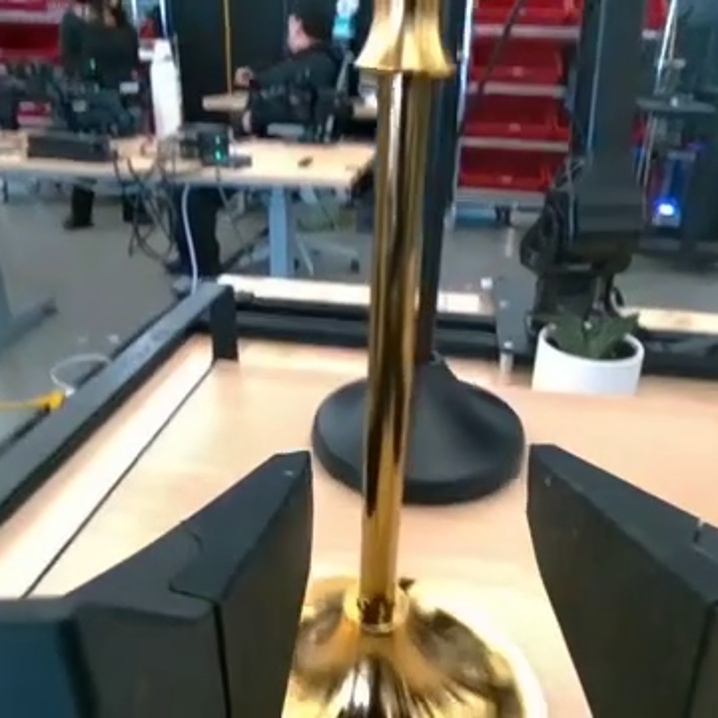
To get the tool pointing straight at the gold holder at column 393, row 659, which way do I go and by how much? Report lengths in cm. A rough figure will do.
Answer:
1 centimeter to the left, then 3 centimeters down
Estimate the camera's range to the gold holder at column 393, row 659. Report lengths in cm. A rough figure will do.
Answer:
About 11 centimeters
